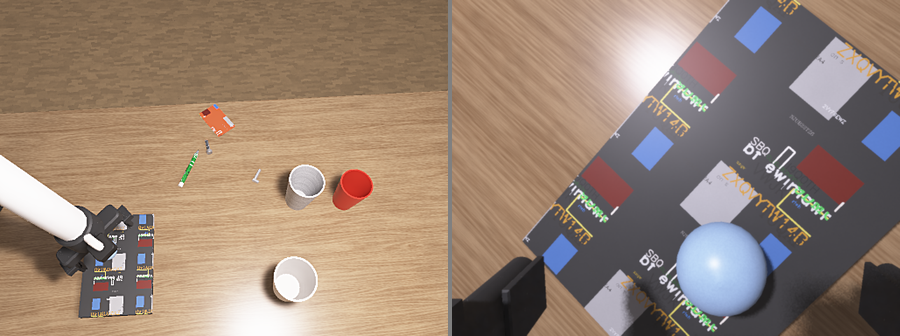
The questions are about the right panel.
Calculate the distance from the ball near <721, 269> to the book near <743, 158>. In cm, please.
About 6.4 centimeters
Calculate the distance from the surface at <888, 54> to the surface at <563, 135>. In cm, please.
About 20.1 centimeters
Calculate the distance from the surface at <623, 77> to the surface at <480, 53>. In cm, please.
About 10.9 centimeters
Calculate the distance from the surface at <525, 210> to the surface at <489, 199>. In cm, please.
About 2.9 centimeters
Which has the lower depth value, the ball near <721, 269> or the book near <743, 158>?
The ball
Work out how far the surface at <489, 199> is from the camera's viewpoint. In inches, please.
About 8.0 inches
